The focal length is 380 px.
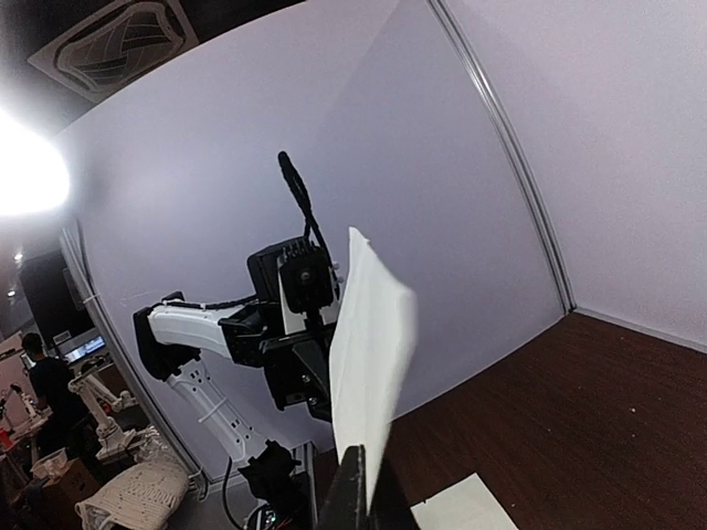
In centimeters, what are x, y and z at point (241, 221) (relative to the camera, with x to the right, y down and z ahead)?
(-23.9, -8.4, 73.8)

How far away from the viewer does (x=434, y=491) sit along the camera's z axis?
0.505 m

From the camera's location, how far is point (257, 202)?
0.740 meters

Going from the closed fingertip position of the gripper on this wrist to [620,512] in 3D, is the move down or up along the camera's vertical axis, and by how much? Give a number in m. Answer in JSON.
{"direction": "down", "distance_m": 0.246}

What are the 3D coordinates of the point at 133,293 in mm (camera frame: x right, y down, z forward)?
(-488, 66, 710)

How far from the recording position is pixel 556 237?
2.702ft

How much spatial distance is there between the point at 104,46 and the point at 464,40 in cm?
212.3

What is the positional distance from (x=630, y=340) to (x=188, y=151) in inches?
38.34

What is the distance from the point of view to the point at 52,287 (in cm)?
70.8

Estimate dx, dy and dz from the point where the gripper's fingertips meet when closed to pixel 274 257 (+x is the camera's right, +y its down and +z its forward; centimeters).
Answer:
(-8.4, -5.9, 26.9)

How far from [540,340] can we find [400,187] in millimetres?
471

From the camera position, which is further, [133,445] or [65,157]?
[133,445]

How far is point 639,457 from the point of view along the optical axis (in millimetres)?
357

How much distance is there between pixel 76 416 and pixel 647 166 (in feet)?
13.452

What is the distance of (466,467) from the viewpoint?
527 mm

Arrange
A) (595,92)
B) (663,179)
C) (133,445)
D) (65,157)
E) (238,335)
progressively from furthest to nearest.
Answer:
1. (133,445)
2. (65,157)
3. (595,92)
4. (663,179)
5. (238,335)

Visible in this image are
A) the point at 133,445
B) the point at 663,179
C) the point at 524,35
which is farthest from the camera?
the point at 133,445

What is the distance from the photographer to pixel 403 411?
0.806 meters

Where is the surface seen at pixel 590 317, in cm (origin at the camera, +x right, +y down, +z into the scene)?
(53.2, 12.6, 74.2)

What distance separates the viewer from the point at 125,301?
708 mm

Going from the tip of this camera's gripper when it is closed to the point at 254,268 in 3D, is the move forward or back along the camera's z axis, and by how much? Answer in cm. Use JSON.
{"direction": "forward", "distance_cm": 28.1}

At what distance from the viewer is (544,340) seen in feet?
2.506

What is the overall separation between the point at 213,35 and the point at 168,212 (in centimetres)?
196.4

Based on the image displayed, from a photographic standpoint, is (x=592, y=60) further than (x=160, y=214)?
No

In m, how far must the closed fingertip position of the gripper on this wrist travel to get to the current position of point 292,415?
0.770

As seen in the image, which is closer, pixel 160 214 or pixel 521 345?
pixel 160 214

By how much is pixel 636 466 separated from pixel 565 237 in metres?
0.559
